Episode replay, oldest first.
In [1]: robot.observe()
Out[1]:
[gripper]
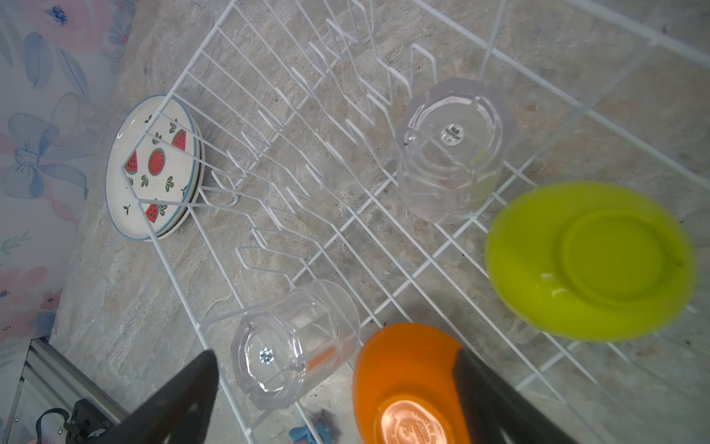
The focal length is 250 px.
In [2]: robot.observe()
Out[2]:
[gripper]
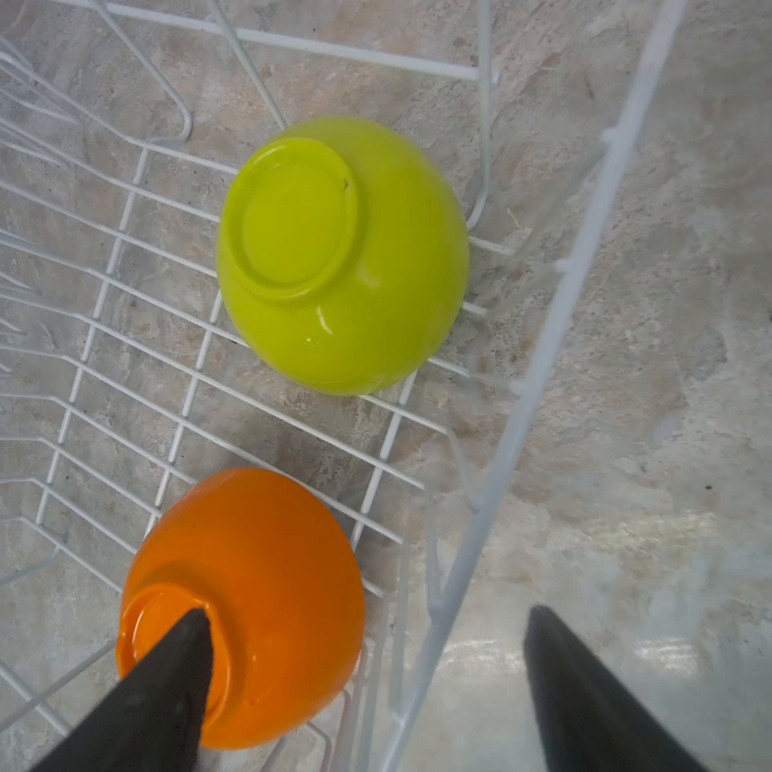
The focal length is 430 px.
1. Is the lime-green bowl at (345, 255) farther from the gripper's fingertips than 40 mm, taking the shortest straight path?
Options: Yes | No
Yes
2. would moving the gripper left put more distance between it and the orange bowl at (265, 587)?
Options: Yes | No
No
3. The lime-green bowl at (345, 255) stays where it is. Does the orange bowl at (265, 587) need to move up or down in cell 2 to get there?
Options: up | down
up
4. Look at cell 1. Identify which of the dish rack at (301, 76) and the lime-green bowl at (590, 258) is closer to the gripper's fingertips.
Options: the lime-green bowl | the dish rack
the lime-green bowl
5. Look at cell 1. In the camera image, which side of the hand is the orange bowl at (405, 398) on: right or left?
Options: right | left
right
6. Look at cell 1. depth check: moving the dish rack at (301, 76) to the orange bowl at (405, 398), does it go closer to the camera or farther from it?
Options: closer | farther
closer
